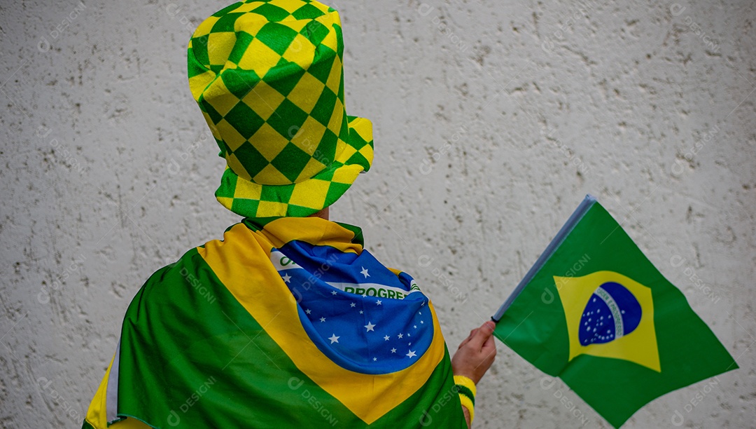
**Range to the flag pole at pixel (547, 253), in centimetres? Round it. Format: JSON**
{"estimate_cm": 143}

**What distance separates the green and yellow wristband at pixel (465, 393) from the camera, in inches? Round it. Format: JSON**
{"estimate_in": 56}

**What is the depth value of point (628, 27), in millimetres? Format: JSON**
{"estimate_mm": 1815}

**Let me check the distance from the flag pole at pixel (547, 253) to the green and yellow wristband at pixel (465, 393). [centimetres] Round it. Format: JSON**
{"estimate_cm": 23}

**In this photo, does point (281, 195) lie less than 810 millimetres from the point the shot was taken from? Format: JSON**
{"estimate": false}

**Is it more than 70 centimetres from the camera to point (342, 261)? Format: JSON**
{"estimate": true}

